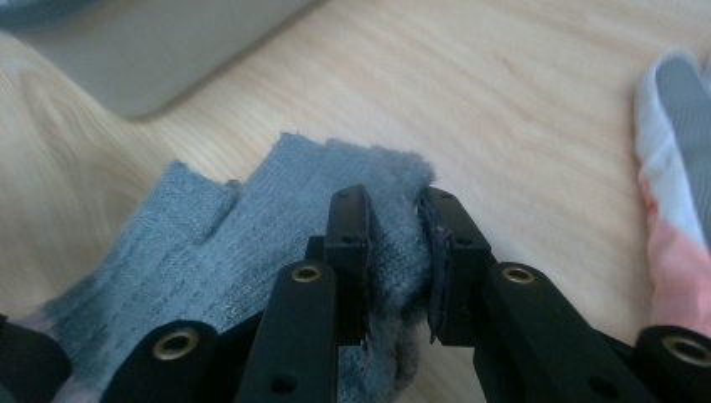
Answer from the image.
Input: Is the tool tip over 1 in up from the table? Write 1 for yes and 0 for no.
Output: 1.
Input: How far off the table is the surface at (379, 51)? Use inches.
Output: 0.0
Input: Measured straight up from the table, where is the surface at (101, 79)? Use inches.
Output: 1.5
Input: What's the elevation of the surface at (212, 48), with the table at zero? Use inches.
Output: 0.8
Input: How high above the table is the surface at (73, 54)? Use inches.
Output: 2.3
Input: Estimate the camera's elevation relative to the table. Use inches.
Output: 6.3
